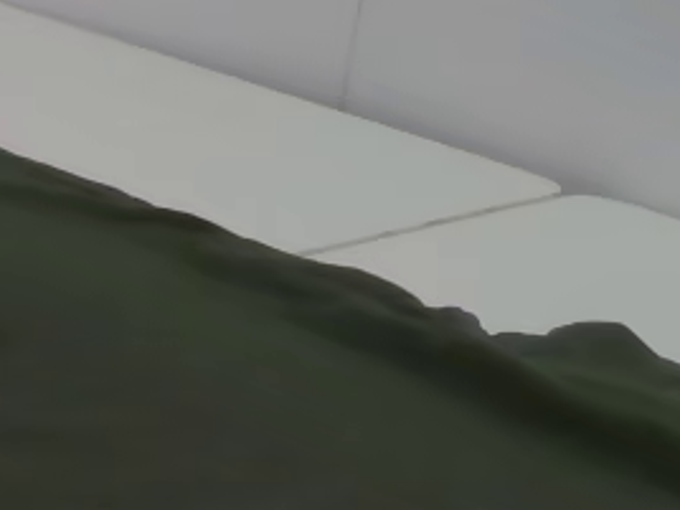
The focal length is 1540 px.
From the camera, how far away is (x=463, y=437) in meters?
0.52

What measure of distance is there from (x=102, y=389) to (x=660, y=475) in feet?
0.61

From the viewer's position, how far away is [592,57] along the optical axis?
93.6 centimetres

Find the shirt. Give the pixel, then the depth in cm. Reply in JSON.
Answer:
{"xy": [105, 473], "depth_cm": 45.7}

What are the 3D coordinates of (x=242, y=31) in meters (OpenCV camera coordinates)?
(-0.068, -0.156, 1.070)

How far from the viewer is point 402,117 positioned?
1.01 meters

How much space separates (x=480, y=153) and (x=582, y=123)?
0.07 meters

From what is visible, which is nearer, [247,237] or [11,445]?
[11,445]

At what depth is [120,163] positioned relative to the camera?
798 mm

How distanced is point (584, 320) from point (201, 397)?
0.24 m

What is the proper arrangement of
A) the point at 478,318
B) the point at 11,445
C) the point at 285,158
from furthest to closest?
the point at 285,158 > the point at 478,318 > the point at 11,445

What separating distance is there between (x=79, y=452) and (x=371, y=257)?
285 millimetres

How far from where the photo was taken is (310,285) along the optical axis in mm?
637

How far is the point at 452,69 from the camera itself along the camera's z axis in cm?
98.8

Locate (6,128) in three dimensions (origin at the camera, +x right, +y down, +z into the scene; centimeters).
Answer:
(-17.9, -6.8, 82.9)

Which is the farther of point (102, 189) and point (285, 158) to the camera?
point (285, 158)

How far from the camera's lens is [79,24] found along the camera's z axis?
1.15 metres

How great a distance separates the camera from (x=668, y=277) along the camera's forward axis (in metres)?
0.79
